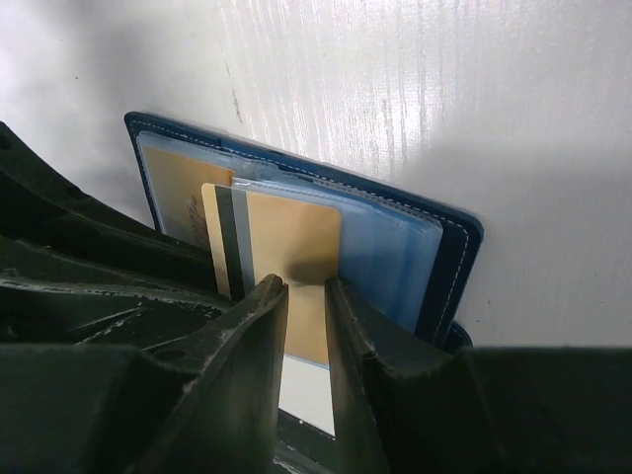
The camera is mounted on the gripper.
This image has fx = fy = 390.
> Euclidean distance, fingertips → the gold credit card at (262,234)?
2.5 centimeters
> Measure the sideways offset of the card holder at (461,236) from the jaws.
4.7 centimeters to the right
